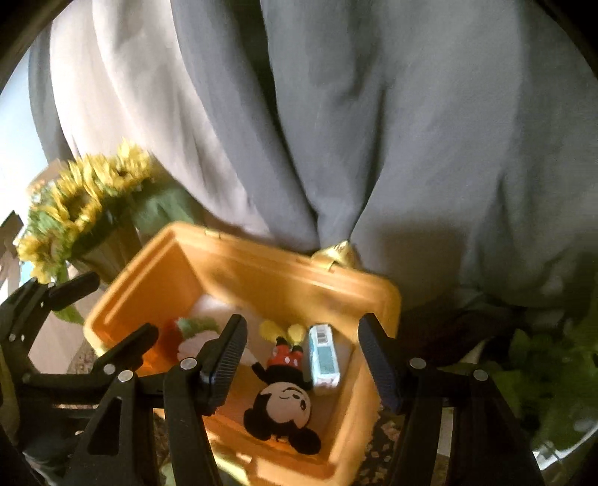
If I'm looking through this camera, how far away is the spot at (465,156)? -> The camera is 9.9 cm from the spot at (465,156).
Between the spot at (310,276) and the spot at (174,149), how far is it? -> I get 24.5 cm.
Estimate the true distance between the spot at (287,331) and the spot at (206,353). -> approx 22.3 cm
Depth-wise, the spot at (442,188) or the spot at (206,353): which comes first? -> I'd say the spot at (206,353).
how far between the spot at (465,156) and the spot at (442,188) -> About 2.7 cm, straight-line.
Which one is deeper in the image, the spot at (310,276) or the spot at (214,372)? -> The spot at (310,276) is deeper.
camera to the spot at (174,149) distance pls -> I'd say 25.1 cm.
The spot at (287,331) is how far from the camera? -> Estimated at 29.7 cm.
